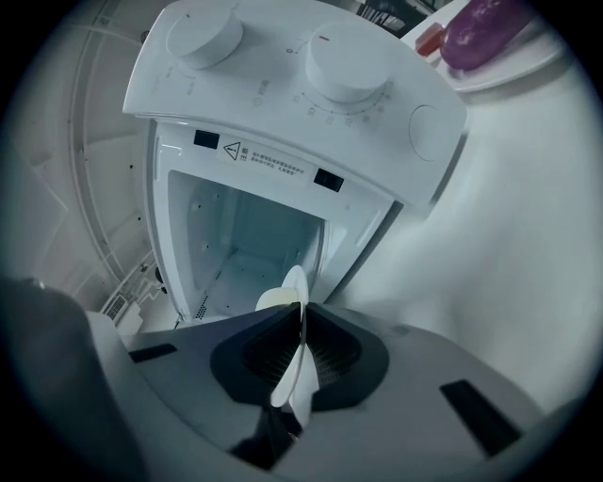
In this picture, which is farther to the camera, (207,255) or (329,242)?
(207,255)

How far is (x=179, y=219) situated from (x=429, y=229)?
0.250m

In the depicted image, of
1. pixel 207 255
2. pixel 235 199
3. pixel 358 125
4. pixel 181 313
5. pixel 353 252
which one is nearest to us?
pixel 358 125

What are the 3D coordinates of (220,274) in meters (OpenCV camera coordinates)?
(-0.219, 0.105, 0.336)

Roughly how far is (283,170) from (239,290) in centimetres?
34.0

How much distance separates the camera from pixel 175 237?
0.133m

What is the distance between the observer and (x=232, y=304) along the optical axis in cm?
29.3

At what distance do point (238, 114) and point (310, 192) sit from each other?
2.89 inches

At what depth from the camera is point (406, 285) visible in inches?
4.08

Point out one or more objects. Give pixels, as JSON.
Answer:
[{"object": "plate", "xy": [294, 288]}]

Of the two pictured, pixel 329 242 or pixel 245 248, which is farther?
pixel 245 248

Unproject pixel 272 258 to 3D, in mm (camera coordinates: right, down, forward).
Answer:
(-100, 78, 459)

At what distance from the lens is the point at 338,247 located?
0.460ft

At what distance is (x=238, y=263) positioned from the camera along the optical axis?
1.340ft

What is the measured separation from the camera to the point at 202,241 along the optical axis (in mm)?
245

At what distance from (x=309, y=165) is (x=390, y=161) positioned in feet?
0.185

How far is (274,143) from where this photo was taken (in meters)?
0.085

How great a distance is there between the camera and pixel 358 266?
0.171 m
